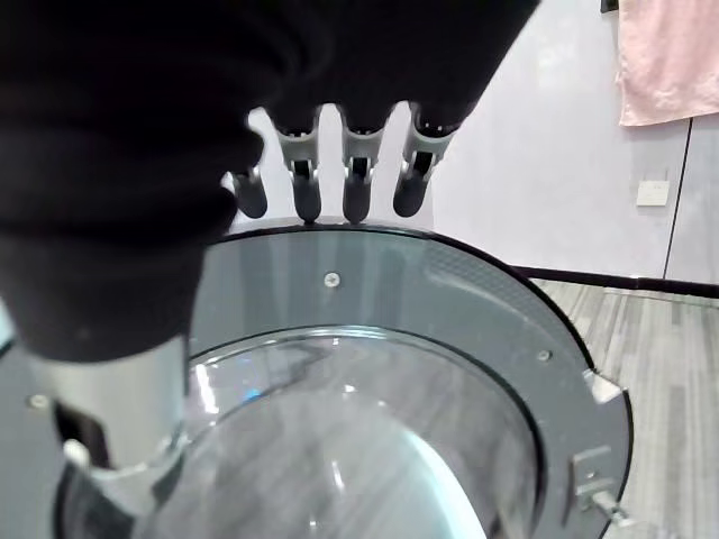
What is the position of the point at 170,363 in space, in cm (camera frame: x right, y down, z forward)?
(-4.0, 1.6, 7.8)

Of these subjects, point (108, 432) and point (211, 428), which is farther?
point (211, 428)

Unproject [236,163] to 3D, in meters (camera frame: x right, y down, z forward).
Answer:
(-0.021, -0.023, 0.064)

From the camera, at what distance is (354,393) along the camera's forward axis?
0.165 metres

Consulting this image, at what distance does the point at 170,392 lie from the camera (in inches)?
3.20

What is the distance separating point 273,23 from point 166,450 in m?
0.094

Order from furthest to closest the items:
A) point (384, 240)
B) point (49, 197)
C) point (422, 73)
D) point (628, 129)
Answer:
point (628, 129) > point (384, 240) > point (422, 73) > point (49, 197)

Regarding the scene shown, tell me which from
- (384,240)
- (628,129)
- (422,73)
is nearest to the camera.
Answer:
(422,73)

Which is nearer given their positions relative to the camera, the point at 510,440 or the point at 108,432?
the point at 108,432

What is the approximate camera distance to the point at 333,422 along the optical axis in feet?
0.550

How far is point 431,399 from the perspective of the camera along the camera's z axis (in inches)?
6.38

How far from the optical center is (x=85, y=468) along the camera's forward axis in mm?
84

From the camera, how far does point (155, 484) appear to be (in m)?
0.092

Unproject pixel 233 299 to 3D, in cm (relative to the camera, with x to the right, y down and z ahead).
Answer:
(-4.8, 0.4, 14.2)

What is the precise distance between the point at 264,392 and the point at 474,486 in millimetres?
116

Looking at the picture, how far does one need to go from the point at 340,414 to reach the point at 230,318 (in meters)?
0.069

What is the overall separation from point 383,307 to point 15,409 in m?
0.138

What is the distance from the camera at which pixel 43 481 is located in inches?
5.24

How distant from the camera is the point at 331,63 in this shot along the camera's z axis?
0.067 meters

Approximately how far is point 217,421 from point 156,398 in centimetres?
9.3

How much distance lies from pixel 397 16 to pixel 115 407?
0.304 feet

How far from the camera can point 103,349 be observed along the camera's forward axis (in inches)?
2.62

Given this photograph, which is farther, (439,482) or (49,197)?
(439,482)
